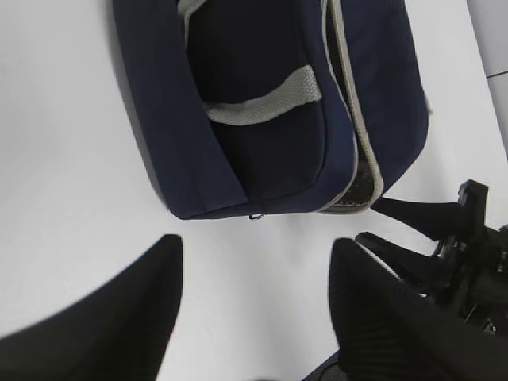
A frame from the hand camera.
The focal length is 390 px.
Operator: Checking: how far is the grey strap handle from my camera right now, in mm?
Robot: 256 mm
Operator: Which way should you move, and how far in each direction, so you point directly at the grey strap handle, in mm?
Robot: 2 mm right, 27 mm up
